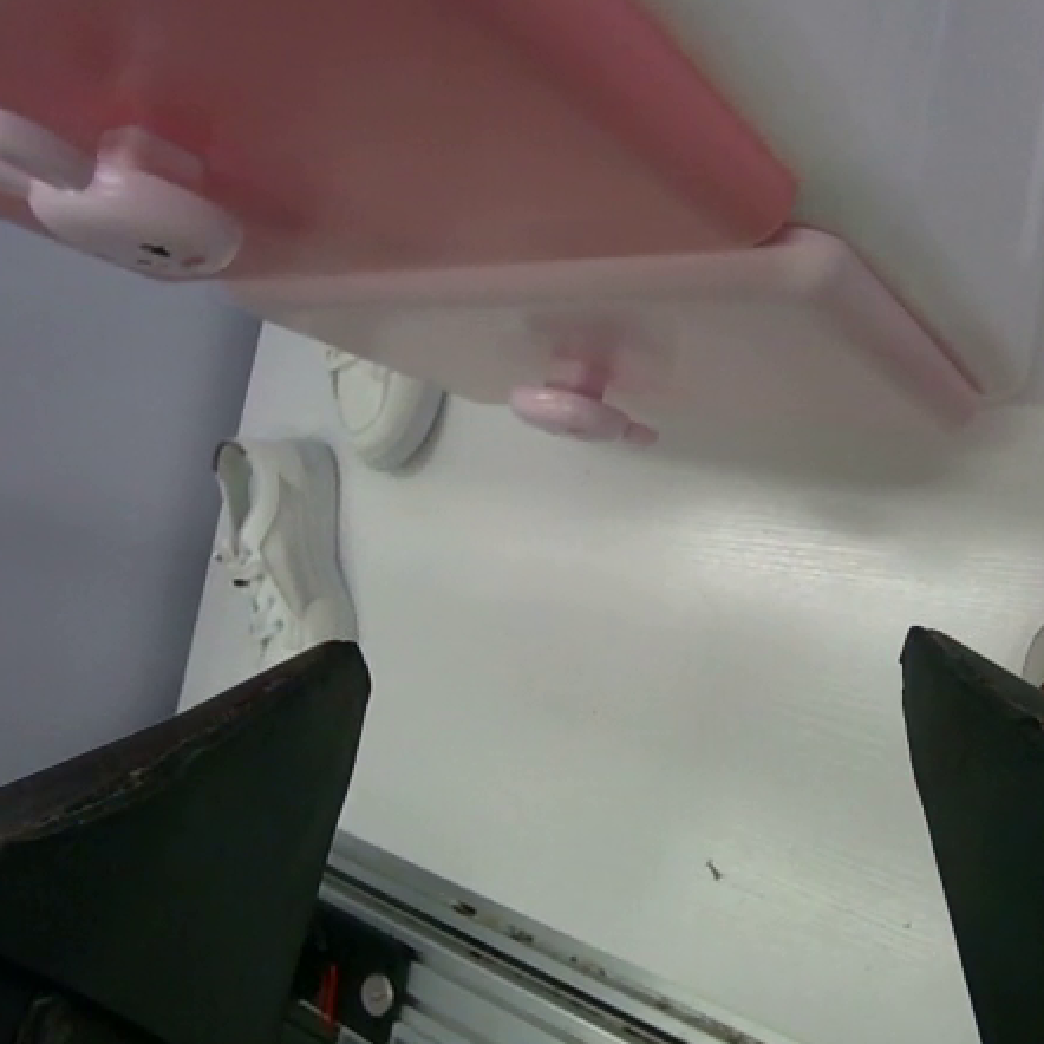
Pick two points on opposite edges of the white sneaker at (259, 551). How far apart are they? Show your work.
Physical size ≈ 9.3 cm
Endpoints: (215, 557), (337, 541)
Size in pixels = √((337 - 215)² + (557 - 541)²) = 123 px
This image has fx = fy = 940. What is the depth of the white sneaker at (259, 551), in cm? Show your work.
Depth = focal length × physical size / size in pixels = 940 × 9.3 / 123 = 71.1 cm
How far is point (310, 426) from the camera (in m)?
0.813
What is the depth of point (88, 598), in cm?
81.1
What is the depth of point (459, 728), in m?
0.661
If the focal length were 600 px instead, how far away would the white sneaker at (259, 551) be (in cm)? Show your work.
Depth = focal length × physical size / size in pixels = 600 × 9.3 / 123 = 45.4 cm
